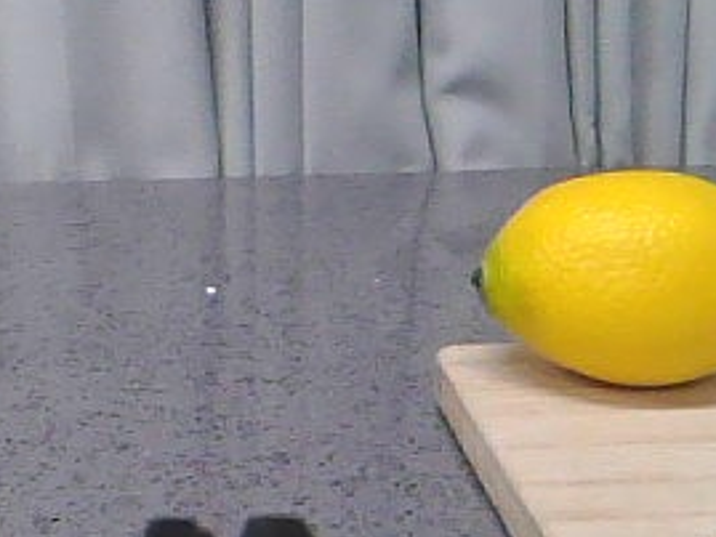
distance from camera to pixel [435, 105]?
The depth is 0.756 m.
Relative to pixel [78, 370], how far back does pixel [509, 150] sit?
Roughly 0.300 m.
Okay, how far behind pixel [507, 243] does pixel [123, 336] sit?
Just about 0.095 m.
